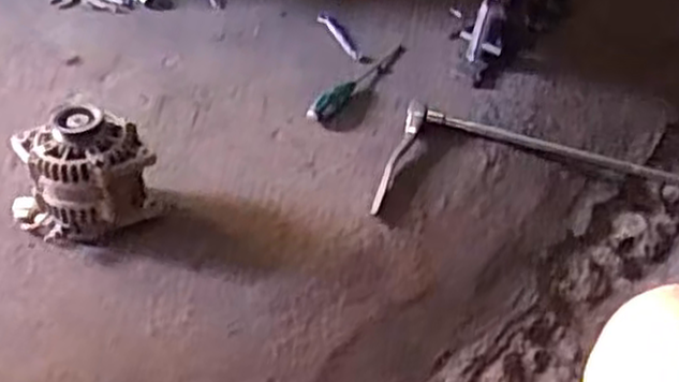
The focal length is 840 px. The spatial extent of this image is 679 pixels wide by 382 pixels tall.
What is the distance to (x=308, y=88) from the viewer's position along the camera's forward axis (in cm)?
130.9

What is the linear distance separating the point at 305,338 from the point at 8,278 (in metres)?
0.361

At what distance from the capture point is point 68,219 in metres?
1.026

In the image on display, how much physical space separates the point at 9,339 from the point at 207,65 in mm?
529

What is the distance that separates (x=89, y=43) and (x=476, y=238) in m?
0.732

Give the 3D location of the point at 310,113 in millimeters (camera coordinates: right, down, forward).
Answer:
(-42, -116, 1222)

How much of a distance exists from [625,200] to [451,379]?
1.298ft

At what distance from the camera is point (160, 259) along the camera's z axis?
3.432 ft

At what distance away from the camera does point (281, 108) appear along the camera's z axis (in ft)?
4.151

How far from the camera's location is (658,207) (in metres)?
1.202

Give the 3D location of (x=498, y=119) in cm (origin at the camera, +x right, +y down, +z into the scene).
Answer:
(24.3, -11.1, 126.6)

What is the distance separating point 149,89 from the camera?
4.300 ft

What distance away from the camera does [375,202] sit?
44.30 inches

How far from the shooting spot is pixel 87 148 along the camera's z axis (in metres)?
0.999

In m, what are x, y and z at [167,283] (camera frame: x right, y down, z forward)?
(-0.204, 0.107, 1.024)

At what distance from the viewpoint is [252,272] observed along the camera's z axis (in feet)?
3.429

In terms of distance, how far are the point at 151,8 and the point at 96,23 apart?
10.3 centimetres

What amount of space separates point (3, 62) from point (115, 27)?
0.188 meters
